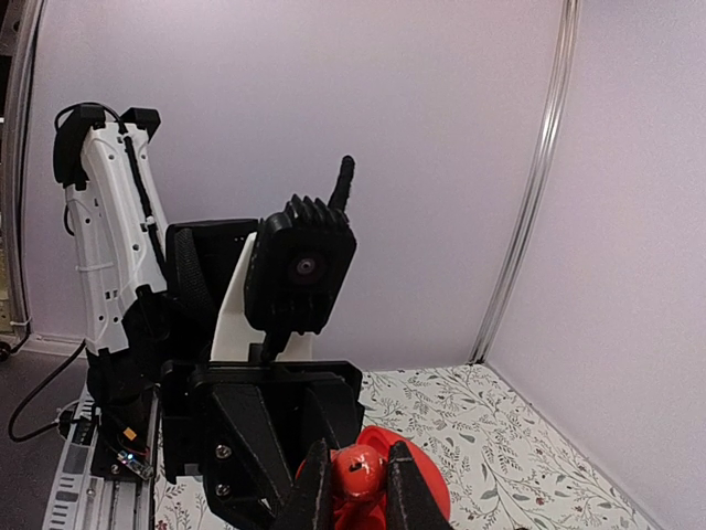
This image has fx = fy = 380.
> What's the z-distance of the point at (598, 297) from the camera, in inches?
Relative to the camera, the point at (598, 297) sits at a depth of 24.4 inches.
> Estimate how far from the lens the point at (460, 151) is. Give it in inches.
The point at (460, 151) appears at a camera distance of 27.9 inches.
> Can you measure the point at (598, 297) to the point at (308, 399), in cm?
The point at (598, 297) and the point at (308, 399) are 67.5 centimeters apart.
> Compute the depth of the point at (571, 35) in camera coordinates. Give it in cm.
The point at (571, 35) has a depth from the camera of 66.0 centimeters.
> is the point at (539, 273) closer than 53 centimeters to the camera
No.
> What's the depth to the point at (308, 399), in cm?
The point at (308, 399) lies at roughly 15.7 centimeters from the camera.
